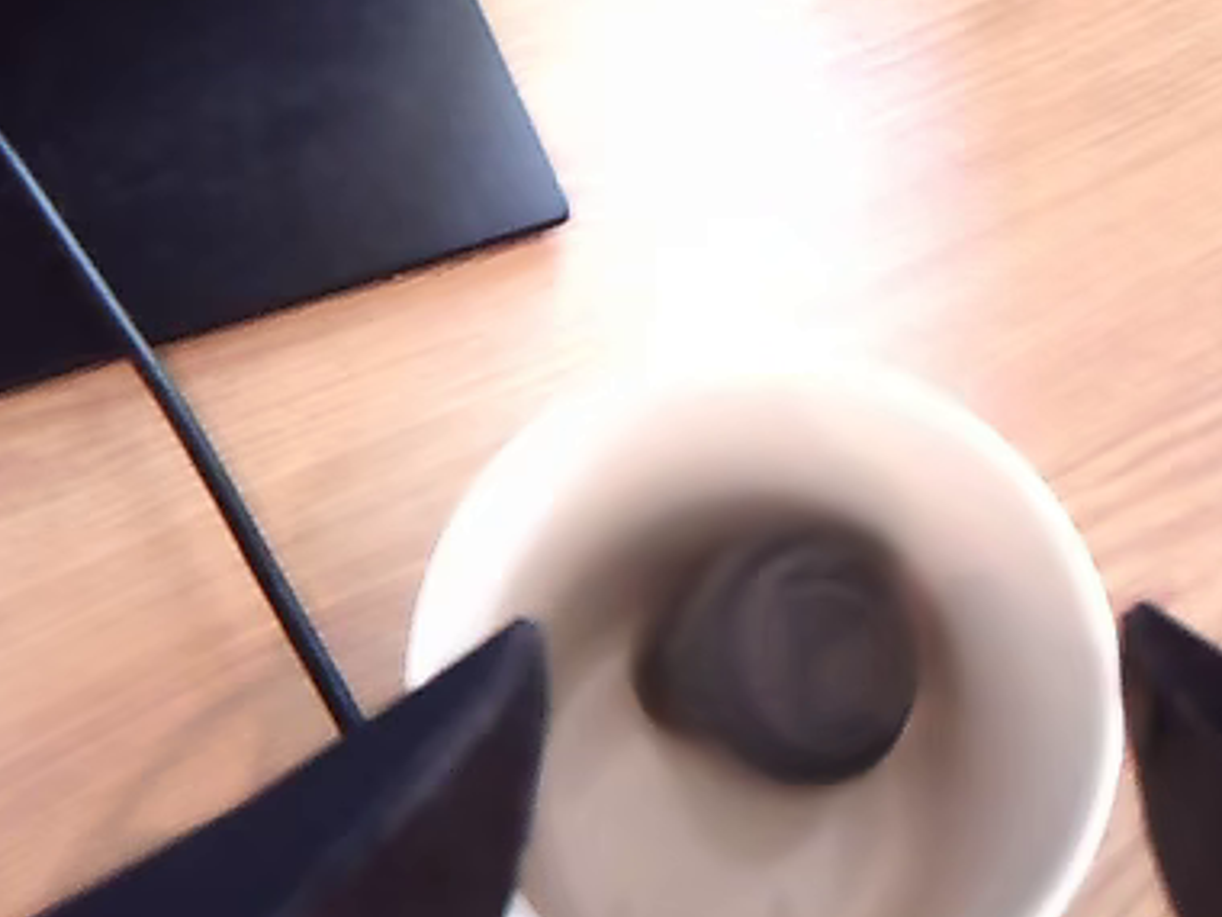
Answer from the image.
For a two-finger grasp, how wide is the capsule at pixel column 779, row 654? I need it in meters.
0.040 m

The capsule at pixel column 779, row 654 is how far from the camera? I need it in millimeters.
213 mm

